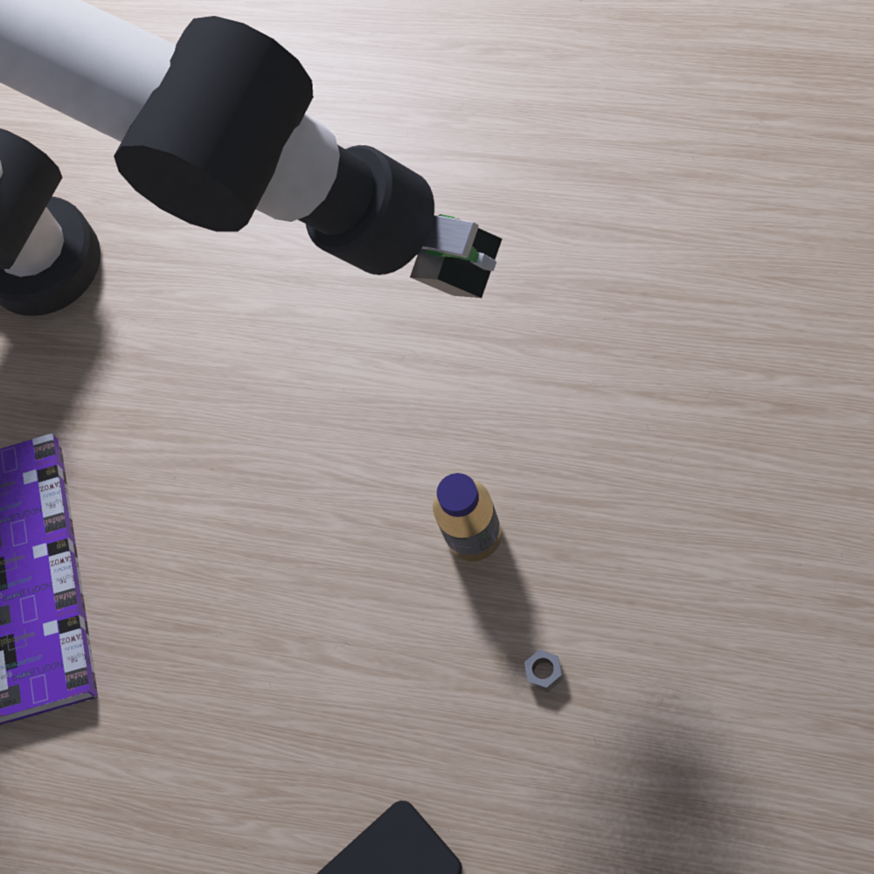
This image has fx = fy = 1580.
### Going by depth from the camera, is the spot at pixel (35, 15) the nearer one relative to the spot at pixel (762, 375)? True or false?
true

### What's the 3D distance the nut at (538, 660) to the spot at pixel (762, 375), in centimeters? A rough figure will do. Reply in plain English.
The 3D distance between the nut at (538, 660) and the spot at pixel (762, 375) comes to 29 centimeters.

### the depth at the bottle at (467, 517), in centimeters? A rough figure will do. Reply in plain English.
The camera depth at the bottle at (467, 517) is 117 centimeters.

